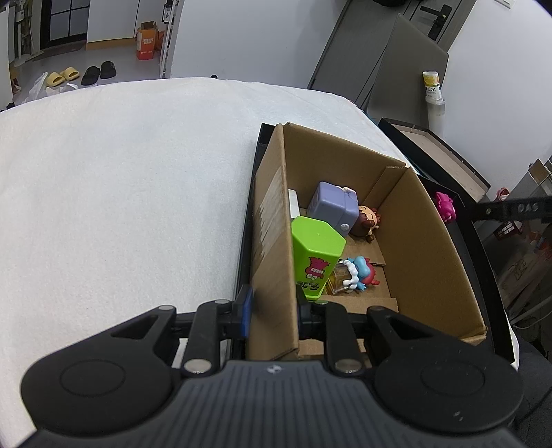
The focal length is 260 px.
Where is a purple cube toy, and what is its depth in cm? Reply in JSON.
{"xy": [333, 207], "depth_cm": 24.0}
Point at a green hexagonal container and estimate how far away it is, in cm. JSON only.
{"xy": [316, 253], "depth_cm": 18.1}
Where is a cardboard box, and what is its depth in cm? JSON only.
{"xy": [273, 241], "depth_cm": 14.7}
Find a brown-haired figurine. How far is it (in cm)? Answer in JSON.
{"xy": [366, 222], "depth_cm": 26.5}
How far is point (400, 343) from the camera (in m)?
0.064
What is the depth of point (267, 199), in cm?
18.0
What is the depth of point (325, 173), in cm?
26.1
